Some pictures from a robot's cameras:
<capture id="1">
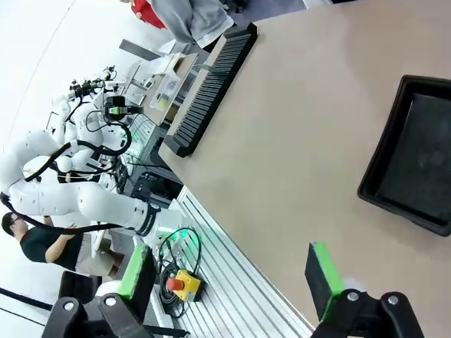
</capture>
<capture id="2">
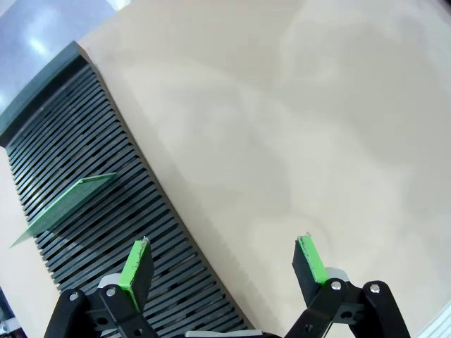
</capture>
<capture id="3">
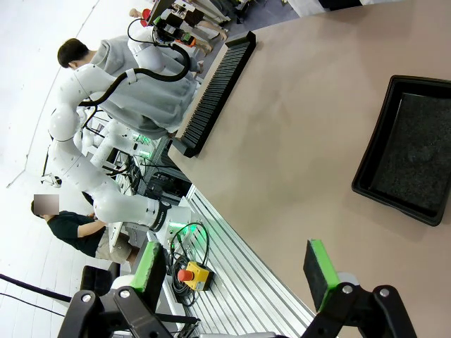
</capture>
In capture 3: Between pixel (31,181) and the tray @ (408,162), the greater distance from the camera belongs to pixel (31,181).
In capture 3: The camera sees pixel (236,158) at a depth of 63.8 centimetres.
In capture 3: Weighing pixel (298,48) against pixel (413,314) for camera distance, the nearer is pixel (413,314).
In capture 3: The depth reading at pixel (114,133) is 185.7 centimetres.
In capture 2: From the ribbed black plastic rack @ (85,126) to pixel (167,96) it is 10.0 centimetres.
